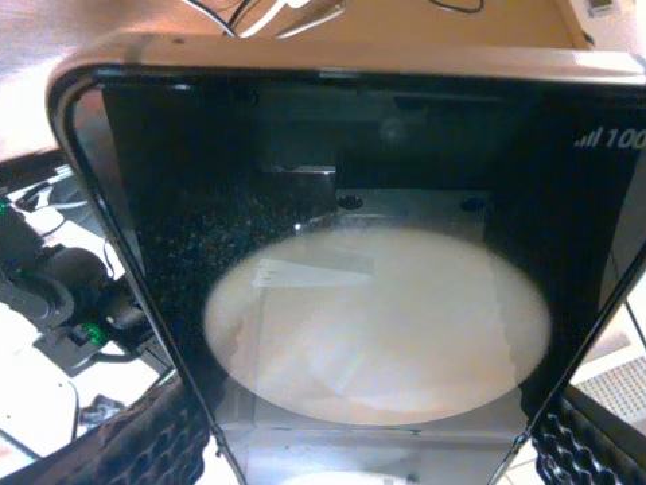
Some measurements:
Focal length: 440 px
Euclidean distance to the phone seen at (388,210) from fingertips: 5.0 cm
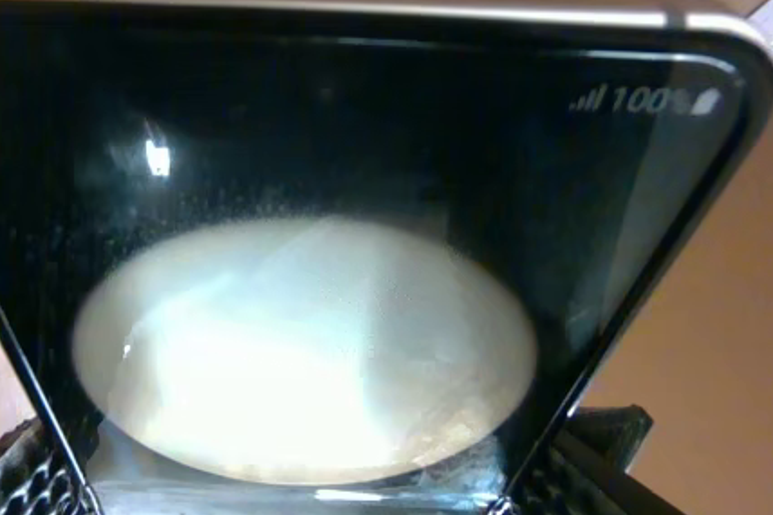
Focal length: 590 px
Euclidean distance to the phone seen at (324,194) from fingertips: 5.0 cm
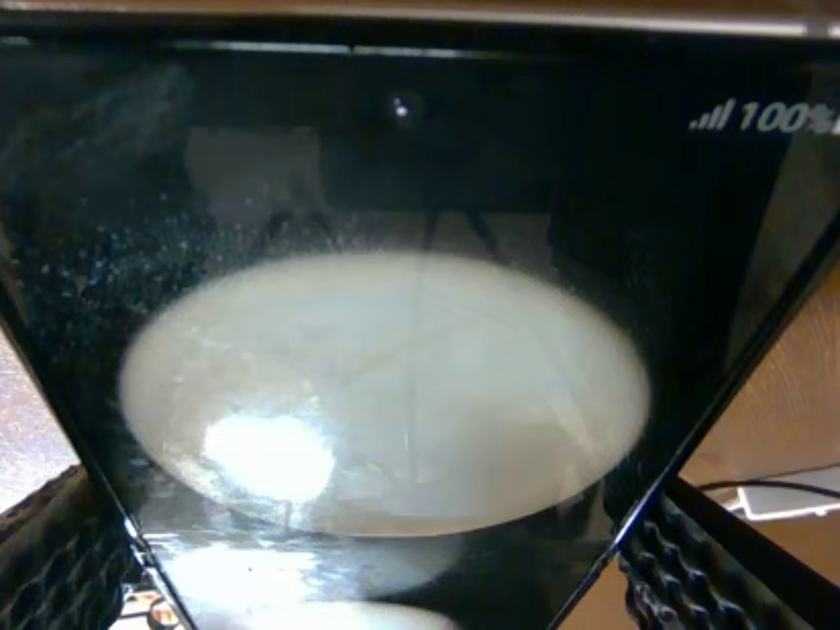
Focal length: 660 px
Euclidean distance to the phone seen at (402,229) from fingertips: 5.4 cm
